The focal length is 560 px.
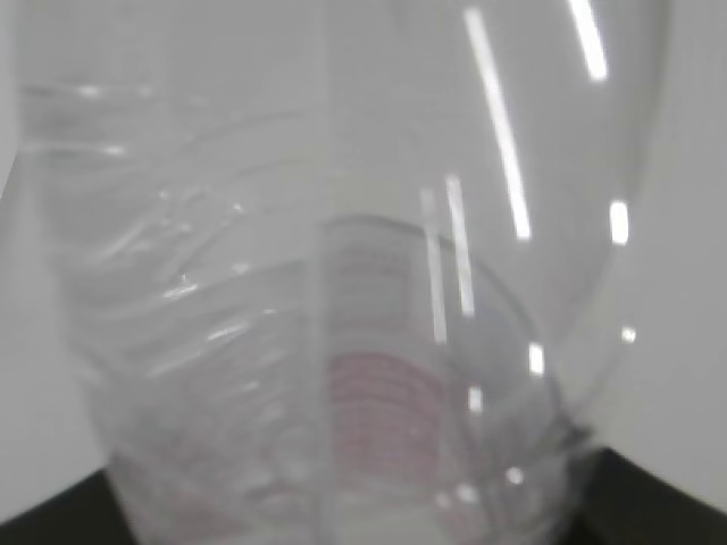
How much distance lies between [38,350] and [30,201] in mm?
134

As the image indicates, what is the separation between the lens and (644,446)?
0.371 meters

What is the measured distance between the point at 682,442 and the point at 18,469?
1.487 ft

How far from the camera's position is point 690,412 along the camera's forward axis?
14.69 inches

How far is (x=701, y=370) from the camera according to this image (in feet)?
1.247

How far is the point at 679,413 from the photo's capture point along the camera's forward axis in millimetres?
374

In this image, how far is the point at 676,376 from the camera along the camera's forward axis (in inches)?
15.03

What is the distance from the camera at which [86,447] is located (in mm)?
403

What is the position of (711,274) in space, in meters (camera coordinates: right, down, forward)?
(0.248, 0.016, 0.403)

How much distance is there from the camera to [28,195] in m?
0.488

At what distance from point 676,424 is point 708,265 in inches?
4.62

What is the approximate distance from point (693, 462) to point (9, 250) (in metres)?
0.546

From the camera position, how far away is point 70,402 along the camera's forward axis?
0.420 meters

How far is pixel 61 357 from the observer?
0.436 metres

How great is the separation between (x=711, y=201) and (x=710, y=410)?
15.6 cm

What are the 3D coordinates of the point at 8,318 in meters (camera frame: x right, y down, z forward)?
(-0.287, 0.053, 0.451)

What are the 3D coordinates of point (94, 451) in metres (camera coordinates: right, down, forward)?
(-0.194, 0.143, 0.403)
